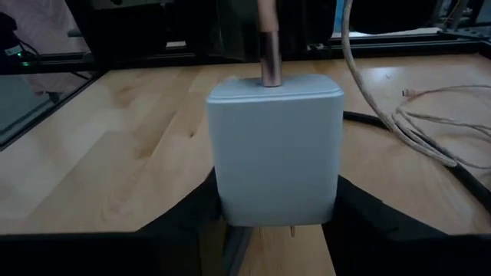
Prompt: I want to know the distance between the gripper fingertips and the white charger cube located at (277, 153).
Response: 3.9 cm

